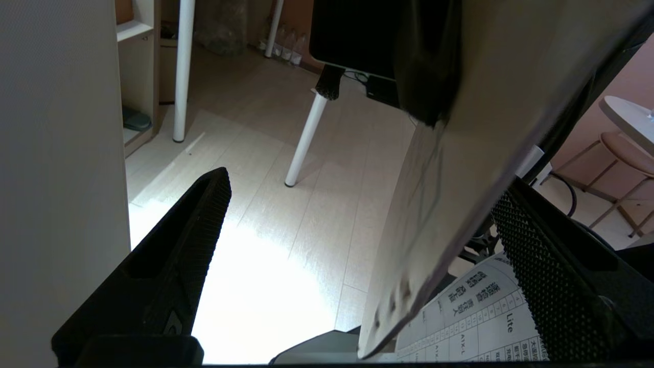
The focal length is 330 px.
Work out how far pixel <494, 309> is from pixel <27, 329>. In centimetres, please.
~51.5 centimetres.
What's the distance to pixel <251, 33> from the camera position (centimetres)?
~196.3 centimetres.
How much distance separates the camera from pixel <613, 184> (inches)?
~90.2 inches.
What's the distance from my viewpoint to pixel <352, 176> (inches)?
~60.5 inches.
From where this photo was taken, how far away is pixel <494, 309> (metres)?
~0.333 metres.
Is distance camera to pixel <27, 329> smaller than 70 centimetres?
Yes.
